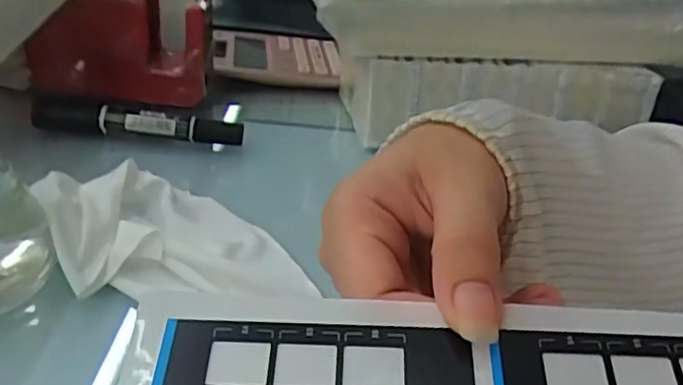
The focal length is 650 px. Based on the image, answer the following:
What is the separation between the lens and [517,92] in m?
0.457

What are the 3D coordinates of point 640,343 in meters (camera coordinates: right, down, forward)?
(0.087, 0.044, 0.189)

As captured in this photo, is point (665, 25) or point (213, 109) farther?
point (213, 109)

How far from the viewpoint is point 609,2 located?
1.451 ft

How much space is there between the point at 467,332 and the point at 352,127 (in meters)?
0.339

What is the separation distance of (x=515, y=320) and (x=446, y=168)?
0.058 metres

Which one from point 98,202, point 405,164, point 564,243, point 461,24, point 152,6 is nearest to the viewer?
point 405,164

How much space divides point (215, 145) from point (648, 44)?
32.7 cm

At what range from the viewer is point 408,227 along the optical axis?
22.5cm

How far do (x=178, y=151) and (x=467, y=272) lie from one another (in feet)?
1.024

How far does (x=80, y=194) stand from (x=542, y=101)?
310 millimetres

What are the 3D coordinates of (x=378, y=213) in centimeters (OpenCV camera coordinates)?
(1.2, 0.7, 21.8)

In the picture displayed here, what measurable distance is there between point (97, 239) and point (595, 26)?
363mm

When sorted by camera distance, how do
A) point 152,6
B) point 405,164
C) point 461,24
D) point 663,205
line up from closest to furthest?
point 405,164, point 663,205, point 461,24, point 152,6

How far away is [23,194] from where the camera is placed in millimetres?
305

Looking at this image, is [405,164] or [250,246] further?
[250,246]

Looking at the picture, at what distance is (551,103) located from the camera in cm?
46.0

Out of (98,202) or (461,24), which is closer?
(98,202)

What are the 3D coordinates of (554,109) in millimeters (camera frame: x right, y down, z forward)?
(152, -59, 462)

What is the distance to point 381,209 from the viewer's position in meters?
0.219

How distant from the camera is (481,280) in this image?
19.0 cm

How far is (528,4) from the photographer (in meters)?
0.425

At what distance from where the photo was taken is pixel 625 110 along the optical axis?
1.590ft
